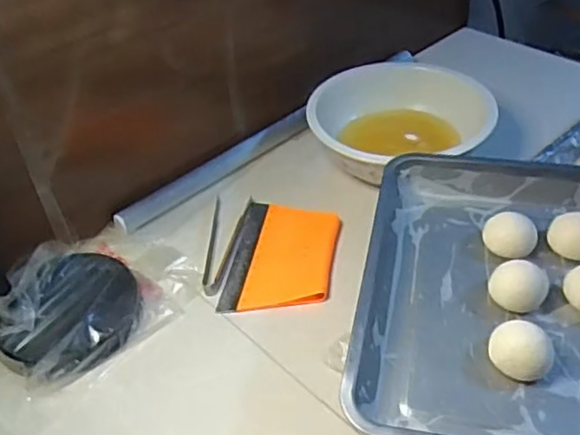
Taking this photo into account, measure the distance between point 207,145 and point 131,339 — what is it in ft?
1.306

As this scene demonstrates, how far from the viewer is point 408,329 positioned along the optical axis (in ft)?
2.080

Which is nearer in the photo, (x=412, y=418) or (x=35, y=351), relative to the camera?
(x=412, y=418)

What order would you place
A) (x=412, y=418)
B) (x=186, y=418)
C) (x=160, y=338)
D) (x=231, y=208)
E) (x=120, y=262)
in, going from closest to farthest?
1. (x=412, y=418)
2. (x=186, y=418)
3. (x=160, y=338)
4. (x=120, y=262)
5. (x=231, y=208)

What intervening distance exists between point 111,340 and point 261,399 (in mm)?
188

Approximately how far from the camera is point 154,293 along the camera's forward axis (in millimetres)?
766

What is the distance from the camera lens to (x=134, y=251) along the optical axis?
0.830 m

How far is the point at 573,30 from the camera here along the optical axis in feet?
4.810

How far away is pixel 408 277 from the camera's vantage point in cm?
69.0

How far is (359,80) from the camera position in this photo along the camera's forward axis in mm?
965

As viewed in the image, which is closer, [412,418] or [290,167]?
[412,418]

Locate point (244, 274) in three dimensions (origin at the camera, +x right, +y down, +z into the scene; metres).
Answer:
(-0.057, 0.072, 0.787)

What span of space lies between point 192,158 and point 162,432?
48.6 centimetres

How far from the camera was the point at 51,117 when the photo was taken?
762 mm

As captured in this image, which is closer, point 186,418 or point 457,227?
point 186,418

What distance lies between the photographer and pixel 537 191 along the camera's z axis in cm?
76.8

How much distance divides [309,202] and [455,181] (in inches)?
7.98

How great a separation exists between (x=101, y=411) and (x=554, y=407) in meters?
0.449

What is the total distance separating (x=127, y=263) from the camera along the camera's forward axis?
0.805 m

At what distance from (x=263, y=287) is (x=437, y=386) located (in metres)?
0.258

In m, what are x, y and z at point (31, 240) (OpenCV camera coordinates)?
(-0.323, 0.029, 0.781)

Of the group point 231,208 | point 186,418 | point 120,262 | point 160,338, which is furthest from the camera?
point 231,208

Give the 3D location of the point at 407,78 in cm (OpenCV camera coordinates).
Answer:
(18.5, -21.8, 97.7)
